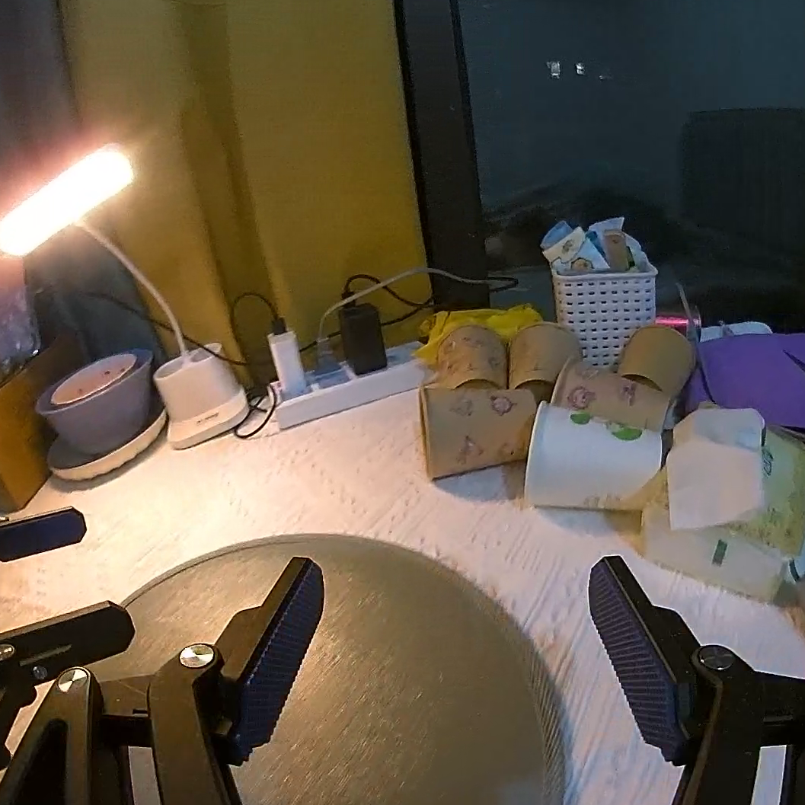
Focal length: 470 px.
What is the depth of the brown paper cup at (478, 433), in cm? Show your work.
Actual size ≈ 5.8 cm
Opposite edges: (478, 389), (478, 468)
Size in the image = 468 - 389 = 79 px
Depth = focal length × actual size / size in the image = 470 × 5.8 / 79 = 34.5 cm
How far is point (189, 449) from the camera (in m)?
0.447
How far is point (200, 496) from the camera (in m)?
0.376
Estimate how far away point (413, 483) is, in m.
0.364
